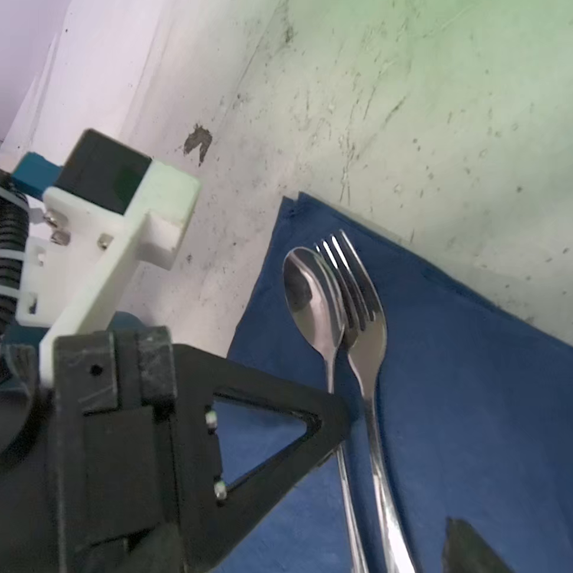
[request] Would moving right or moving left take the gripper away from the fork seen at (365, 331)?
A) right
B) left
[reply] B
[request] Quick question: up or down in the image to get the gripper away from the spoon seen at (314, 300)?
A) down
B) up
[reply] A
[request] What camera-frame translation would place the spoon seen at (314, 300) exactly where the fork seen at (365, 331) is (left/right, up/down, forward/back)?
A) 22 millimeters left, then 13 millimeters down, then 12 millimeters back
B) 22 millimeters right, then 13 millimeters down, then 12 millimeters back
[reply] B
